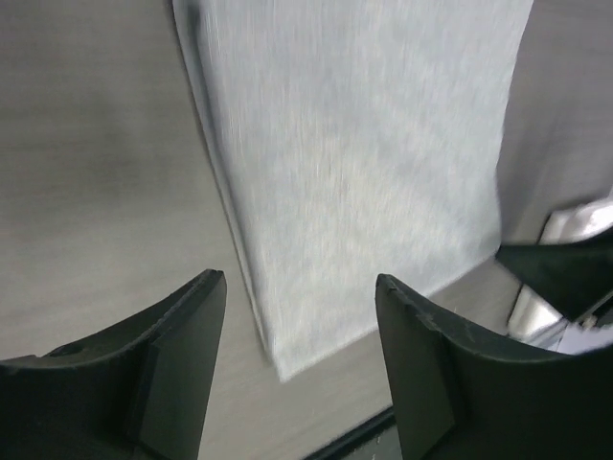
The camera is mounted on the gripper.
the spot at (290, 264) observed depth ... 24.5 cm
the spot at (416, 344)-the spot at (465, 429) closer to camera ... the spot at (465, 429)
the spot at (205, 96) to the spot at (548, 297) straight line ... 32.4 cm
